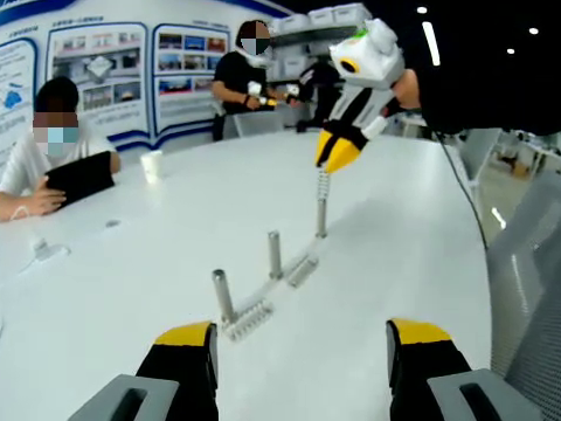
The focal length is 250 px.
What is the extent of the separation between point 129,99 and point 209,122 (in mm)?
978

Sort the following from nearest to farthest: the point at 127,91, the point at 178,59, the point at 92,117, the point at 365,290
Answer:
the point at 365,290 < the point at 92,117 < the point at 127,91 < the point at 178,59

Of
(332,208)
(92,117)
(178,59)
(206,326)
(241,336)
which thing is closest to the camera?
(206,326)

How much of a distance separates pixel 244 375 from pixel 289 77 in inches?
113.65

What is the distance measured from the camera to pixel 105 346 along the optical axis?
17.2cm

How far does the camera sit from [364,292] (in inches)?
9.68

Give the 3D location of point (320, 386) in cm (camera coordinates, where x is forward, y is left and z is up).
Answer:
(15.3, -2.8, -13.5)

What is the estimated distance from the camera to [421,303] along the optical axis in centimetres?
21.9

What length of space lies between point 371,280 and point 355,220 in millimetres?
151

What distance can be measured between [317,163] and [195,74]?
8.125 feet

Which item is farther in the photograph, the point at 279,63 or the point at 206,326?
the point at 279,63

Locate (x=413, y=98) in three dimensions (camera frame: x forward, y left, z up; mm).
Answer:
(272, -174, 149)

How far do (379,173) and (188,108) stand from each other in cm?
223.4

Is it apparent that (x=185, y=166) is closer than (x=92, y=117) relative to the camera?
Yes

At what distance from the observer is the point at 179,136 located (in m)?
2.286

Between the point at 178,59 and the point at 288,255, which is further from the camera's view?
the point at 178,59

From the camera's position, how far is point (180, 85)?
6.883 ft

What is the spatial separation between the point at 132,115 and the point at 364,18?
7.968 ft

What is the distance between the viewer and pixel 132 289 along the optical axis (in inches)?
9.99

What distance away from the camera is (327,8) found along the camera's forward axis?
193.9 cm

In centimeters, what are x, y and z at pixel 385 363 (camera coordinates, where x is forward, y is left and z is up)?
(16.4, -8.4, -12.8)

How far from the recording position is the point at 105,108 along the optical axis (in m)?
1.571

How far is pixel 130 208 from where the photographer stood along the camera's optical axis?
0.479 m
